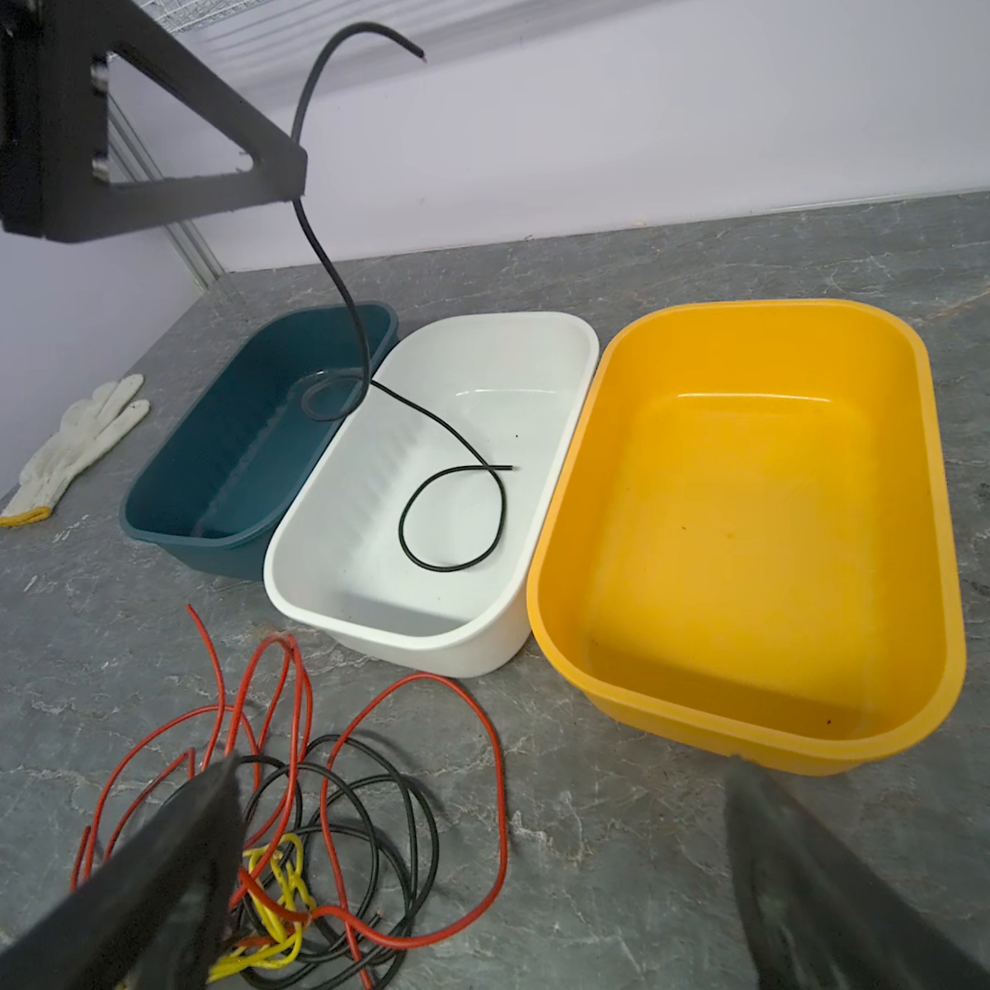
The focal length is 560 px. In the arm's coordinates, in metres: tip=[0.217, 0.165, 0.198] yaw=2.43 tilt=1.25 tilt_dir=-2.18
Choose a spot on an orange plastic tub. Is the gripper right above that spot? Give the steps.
Orange plastic tub: pixel (745, 603)
Spot straight below the gripper: (621, 938)
Offset right in the image ≈ 0.088 m
Offset up in the image ≈ 0.125 m
Image right, in the arm's axes = (cos(yaw), sin(yaw)) = (cos(2.43), sin(2.43)) = (-0.757, 0.653)
Image up, in the arm's axes = (-sin(yaw), cos(yaw)) = (-0.653, -0.757)
Move = offset right × image right + offset up × image up = 0.088 × (-0.757, 0.653) + 0.125 × (-0.653, -0.757) = (-0.148, -0.037) m
New position = tip + move = (0.217, 0.165) + (-0.148, -0.037) = (0.069, 0.128) m
Distance to move = √((-0.148)² + (-0.037)²) = 0.153 m
Lined up (within 0.02 m)? 0.153 ≥ 0.02, so no
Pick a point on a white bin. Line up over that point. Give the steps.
White bin: pixel (497, 369)
Spot straight below the gripper: (621, 938)
Offset right in the image ≈ -0.031 m
Offset up in the image ≈ 0.331 m
Image right, in the arm's axes = (cos(yaw), sin(yaw)) = (cos(2.43), sin(2.43)) = (-0.757, 0.653)
Image up, in the arm's axes = (-sin(yaw), cos(yaw)) = (-0.653, -0.757)
Move = offset right × image right + offset up × image up = -0.031 × (-0.757, 0.653) + 0.331 × (-0.653, -0.757) = (-0.193, -0.271) m
New position = tip + move = (0.217, 0.165) + (-0.193, -0.271) = (0.024, -0.106) m
Distance to move = √((-0.193)² + (-0.271)²) = 0.333 m
Lined up already (within 0.02 m)? 0.333 ≥ 0.02, so no
